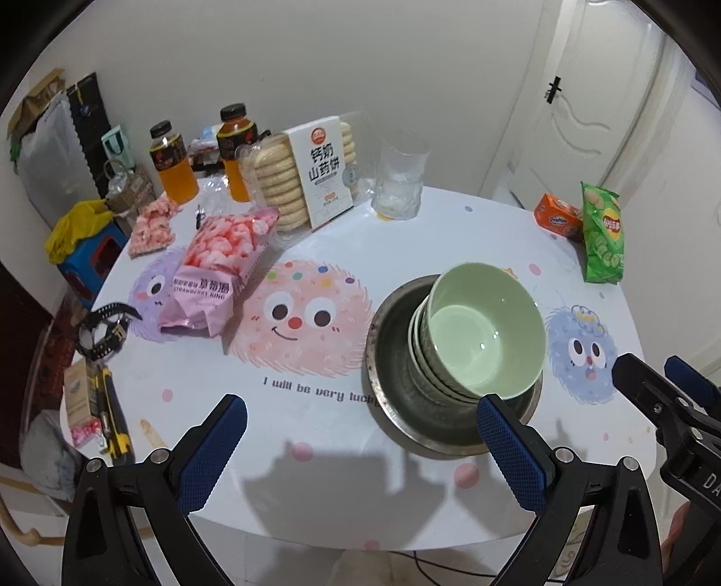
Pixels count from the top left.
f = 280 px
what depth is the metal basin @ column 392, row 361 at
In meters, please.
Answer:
About 0.267 meters from the camera.
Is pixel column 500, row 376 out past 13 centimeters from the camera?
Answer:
yes
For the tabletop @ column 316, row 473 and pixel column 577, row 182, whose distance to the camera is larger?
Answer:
Pixel column 577, row 182 is deeper.
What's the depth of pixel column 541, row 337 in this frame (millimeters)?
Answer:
About 205 millimeters.
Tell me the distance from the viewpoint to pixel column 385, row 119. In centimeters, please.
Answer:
Estimated at 81.1 centimeters.
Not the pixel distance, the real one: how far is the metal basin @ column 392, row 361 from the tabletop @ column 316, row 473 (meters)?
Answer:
Best guess: 0.134 meters.
